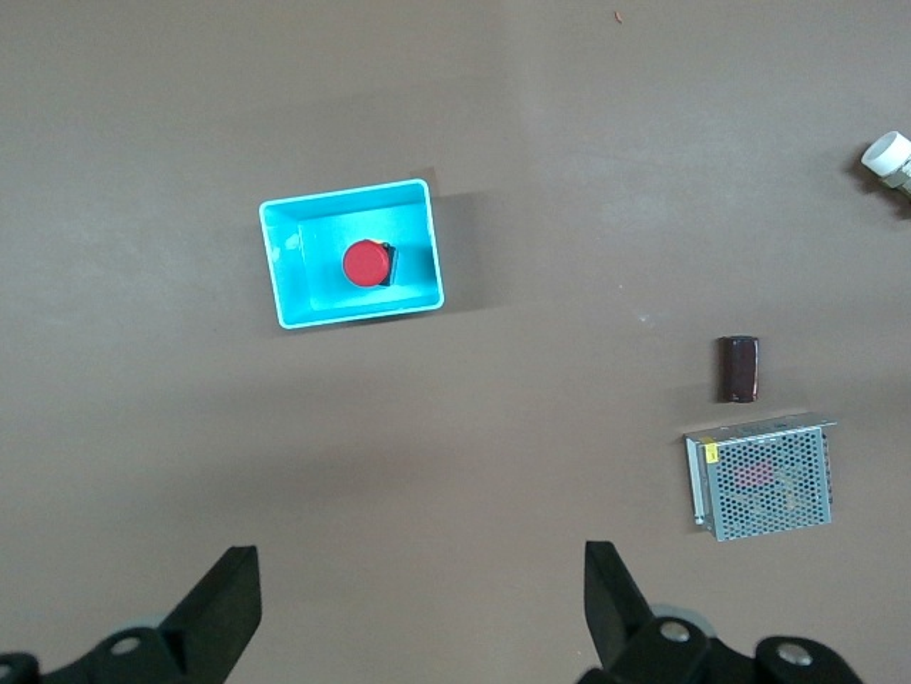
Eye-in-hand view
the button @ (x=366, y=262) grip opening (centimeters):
4.1
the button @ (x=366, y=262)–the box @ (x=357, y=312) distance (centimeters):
6.5
